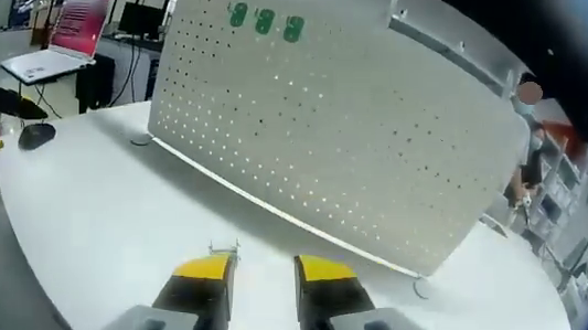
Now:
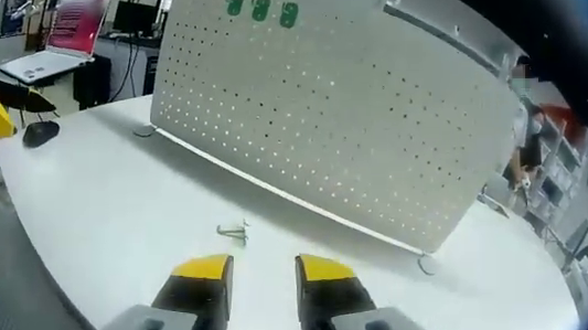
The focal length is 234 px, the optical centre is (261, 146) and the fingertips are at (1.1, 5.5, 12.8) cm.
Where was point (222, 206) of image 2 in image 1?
[216, 223]
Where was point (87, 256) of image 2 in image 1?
[79, 264]
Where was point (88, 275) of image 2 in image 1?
[81, 283]
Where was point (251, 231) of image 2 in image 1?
[243, 251]
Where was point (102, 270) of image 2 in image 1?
[94, 279]
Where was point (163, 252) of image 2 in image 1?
[155, 262]
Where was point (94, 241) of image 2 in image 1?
[86, 250]
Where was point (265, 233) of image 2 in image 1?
[258, 252]
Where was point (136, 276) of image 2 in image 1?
[128, 285]
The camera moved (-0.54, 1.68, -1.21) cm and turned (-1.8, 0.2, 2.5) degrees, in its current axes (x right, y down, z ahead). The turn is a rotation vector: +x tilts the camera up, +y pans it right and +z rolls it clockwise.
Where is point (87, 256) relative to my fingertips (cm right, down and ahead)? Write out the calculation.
Match in image 1: (79, 264)
Lens distortion: too large to triangulate
Depth by eye ≈ 20.2 cm
Right of the camera ≈ -21.1 cm
Down from the camera ≈ 13.4 cm
Offset = (right, down, depth) - fingertips = (-21.1, 13.4, 20.2) - (1.1, 5.5, 12.8) = (-22.2, 7.9, 7.4) cm
Would closing now pinch that exact spot? no
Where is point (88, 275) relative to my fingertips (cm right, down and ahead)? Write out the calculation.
Match in image 1: (81, 283)
Lens distortion: too large to triangulate
Depth by eye ≈ 18.2 cm
Right of the camera ≈ -19.8 cm
Down from the camera ≈ 14.8 cm
Offset = (right, down, depth) - fingertips = (-19.8, 14.8, 18.2) - (1.1, 5.5, 12.8) = (-20.9, 9.3, 5.4) cm
Would closing now pinch that exact spot? no
